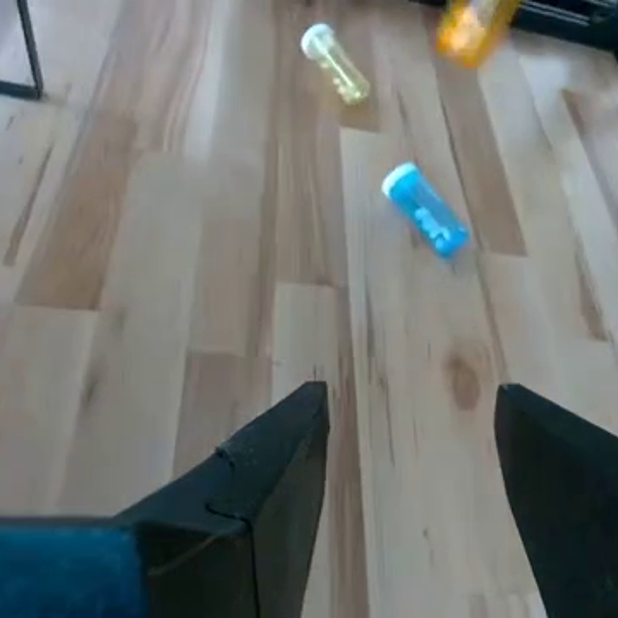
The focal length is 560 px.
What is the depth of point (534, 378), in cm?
33.7
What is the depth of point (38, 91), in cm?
33.9
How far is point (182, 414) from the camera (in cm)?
26.6
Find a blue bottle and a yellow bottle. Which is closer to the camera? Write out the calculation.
Blue bottle: pixel (407, 189), depth ≈ 36.7 cm
Yellow bottle: pixel (323, 50), depth ≈ 42.3 cm
Comparison: 36.7 < 42.3
Closer to the camera: blue bottle
